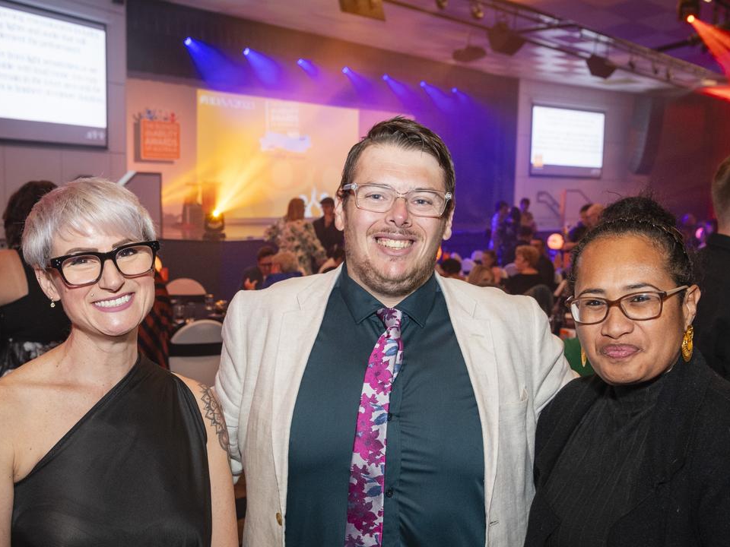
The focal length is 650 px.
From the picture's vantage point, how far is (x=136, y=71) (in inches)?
350

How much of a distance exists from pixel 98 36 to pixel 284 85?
3.59m

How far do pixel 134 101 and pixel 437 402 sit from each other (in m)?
8.43

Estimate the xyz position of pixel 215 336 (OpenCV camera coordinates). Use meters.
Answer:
(-1.00, 0.42, 4.34)

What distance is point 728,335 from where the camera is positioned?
7.37ft

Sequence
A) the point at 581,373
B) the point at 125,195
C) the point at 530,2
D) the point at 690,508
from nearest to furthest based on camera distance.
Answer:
1. the point at 690,508
2. the point at 125,195
3. the point at 581,373
4. the point at 530,2

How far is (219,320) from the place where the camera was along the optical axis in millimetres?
5186

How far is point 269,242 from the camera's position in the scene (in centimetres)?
683

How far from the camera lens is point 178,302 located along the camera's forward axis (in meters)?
5.37

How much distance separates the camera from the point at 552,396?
1804 millimetres

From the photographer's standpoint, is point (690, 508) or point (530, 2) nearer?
point (690, 508)

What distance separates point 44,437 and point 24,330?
147cm

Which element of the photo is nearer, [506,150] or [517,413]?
[517,413]

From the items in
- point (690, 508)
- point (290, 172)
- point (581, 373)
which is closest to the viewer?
point (690, 508)

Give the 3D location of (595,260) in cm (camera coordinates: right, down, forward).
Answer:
(49, -3, 138)

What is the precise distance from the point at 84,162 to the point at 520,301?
742 centimetres

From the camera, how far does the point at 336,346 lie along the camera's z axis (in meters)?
1.71

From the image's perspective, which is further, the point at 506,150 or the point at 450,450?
the point at 506,150

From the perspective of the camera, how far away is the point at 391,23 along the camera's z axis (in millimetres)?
10207

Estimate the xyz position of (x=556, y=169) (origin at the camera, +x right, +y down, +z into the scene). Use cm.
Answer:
(468, -256, 1600)

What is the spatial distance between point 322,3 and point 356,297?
27.1 ft

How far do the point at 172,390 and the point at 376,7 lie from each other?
6.63 metres

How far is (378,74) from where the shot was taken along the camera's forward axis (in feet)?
40.3
